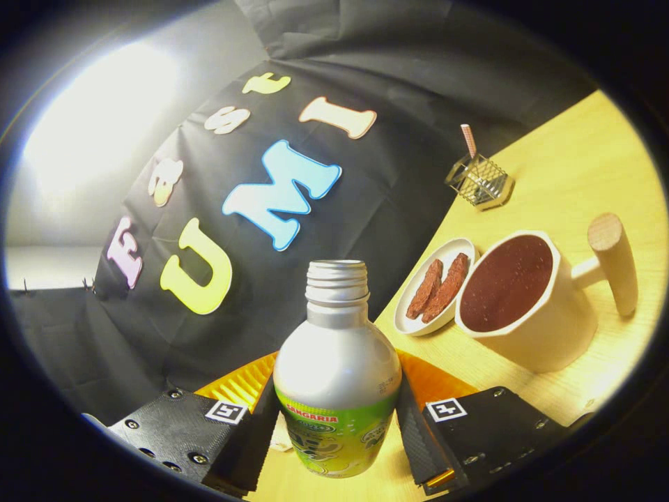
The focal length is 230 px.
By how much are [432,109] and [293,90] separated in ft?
1.834

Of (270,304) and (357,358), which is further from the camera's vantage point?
(270,304)

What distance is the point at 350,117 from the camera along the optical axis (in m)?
0.666

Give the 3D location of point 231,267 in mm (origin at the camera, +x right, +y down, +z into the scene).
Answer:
(-316, 55, 651)

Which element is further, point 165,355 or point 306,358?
point 165,355

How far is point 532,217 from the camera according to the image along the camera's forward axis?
21.4 centimetres

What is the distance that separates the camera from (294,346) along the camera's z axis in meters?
0.098

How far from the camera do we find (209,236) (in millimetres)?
673

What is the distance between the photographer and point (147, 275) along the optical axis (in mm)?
698

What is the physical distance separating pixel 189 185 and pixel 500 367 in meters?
0.993

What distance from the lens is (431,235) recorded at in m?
0.604

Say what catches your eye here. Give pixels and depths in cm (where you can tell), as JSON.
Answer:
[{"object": "white cup", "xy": [531, 307]}, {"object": "wire holder", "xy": [478, 182]}, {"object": "small white dish", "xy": [415, 317]}, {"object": "wooden table", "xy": [582, 167]}, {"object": "silver bottle", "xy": [336, 363], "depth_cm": 8.6}]

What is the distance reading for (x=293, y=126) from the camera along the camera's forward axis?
686 mm

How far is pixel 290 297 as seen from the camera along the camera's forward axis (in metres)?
0.627

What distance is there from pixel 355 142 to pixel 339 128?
90mm

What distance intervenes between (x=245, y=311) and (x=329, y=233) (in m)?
0.369

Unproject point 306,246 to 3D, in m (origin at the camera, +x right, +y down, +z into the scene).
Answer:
(-0.077, -0.015, 0.632)

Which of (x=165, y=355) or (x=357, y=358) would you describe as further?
(x=165, y=355)
